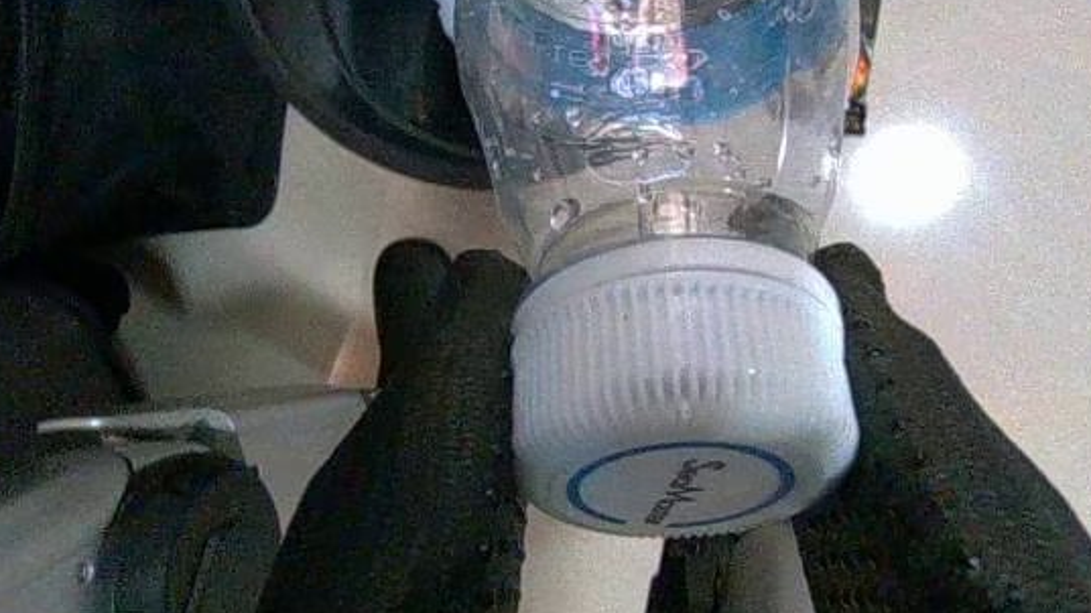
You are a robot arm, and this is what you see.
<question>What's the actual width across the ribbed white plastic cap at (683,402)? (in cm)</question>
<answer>2.8 centimetres</answer>
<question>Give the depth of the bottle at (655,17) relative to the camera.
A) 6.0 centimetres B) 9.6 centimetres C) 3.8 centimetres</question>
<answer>B) 9.6 centimetres</answer>
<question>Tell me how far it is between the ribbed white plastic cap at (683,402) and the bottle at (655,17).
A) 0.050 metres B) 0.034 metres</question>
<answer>A) 0.050 metres</answer>
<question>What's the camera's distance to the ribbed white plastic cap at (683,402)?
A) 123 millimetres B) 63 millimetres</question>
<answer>B) 63 millimetres</answer>
